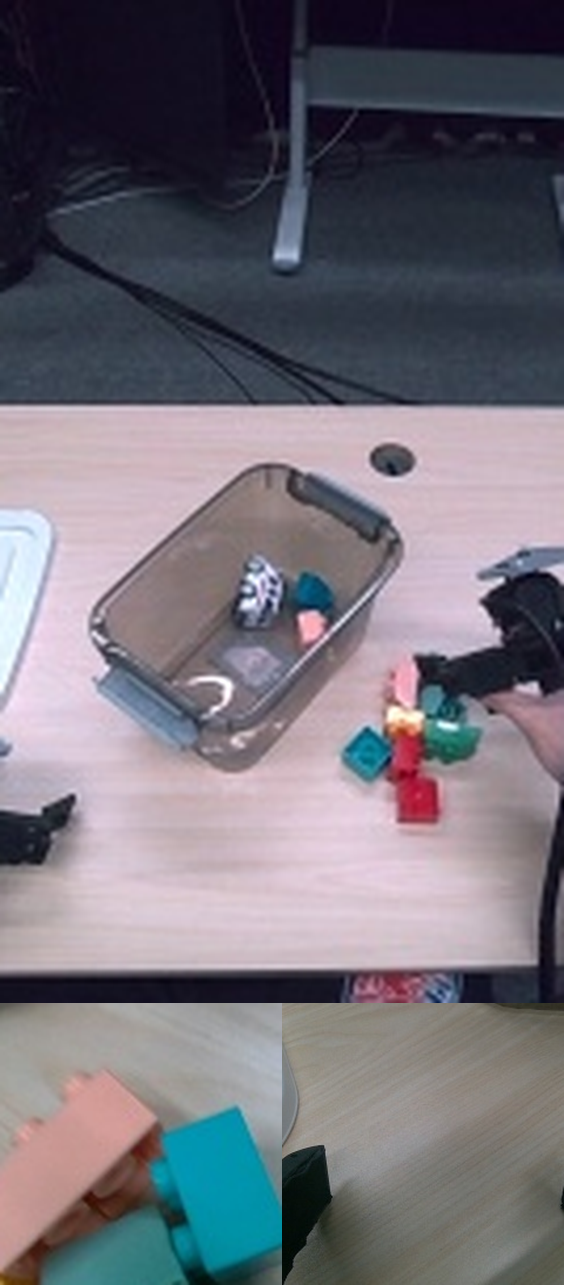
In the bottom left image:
the surface at (184, 1065) z distance from camera: 17.9 cm
the teal brick at pixel (225, 1193) z distance from camera: 13.5 cm
the surface at (219, 1169) z distance from camera: 13.7 cm
the surface at (132, 1152) z distance from camera: 15.6 cm
the surface at (242, 1222) z distance from camera: 13.3 cm
